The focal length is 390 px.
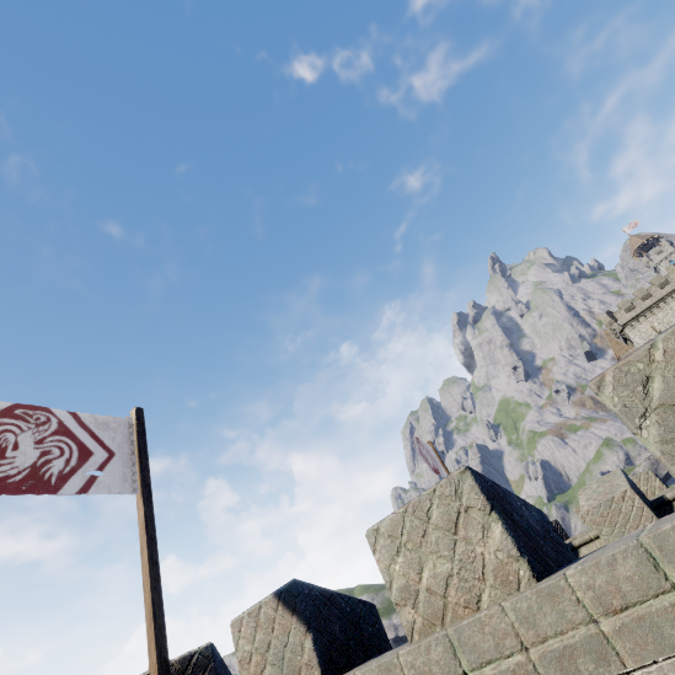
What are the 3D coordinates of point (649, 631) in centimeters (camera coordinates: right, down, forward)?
(185, 174, 236)

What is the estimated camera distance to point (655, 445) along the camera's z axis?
109 inches

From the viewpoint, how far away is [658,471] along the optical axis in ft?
259

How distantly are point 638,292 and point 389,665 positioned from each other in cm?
6977

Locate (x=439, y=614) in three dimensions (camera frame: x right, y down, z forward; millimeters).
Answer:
(874, 2379, 3404)

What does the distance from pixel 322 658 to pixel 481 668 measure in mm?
1962

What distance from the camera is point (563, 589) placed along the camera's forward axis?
8.77 ft

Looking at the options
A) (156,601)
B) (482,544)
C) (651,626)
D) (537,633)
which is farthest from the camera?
(156,601)

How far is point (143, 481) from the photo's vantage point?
247 inches

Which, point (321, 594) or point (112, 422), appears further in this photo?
point (112, 422)

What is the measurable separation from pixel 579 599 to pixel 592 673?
40cm

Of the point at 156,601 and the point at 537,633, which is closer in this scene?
the point at 537,633

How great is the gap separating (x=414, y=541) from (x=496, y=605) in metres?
0.90

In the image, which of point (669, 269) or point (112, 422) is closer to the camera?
point (112, 422)

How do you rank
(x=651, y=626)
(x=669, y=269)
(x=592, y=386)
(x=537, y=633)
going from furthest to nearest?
1. (x=669, y=269)
2. (x=592, y=386)
3. (x=537, y=633)
4. (x=651, y=626)

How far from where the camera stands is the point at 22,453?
536 centimetres

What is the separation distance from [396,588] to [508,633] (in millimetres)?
1135

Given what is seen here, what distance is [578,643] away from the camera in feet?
8.39

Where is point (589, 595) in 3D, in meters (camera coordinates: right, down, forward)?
(1.63, 1.67, 2.58)

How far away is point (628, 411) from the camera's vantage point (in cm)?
290

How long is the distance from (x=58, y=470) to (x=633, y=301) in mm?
70755

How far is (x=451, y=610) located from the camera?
335 cm

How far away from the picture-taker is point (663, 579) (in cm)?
238
